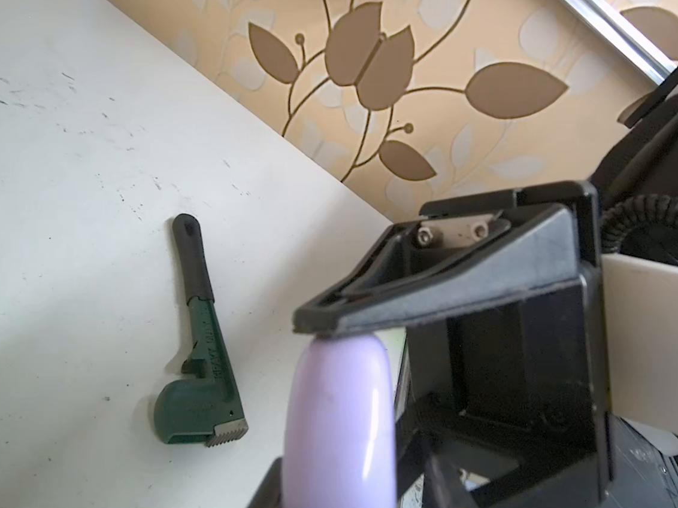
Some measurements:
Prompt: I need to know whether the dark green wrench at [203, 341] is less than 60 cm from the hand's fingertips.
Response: yes

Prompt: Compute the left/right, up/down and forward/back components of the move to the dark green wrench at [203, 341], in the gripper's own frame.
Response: 12.7 cm left, 11.9 cm down, 20.2 cm forward

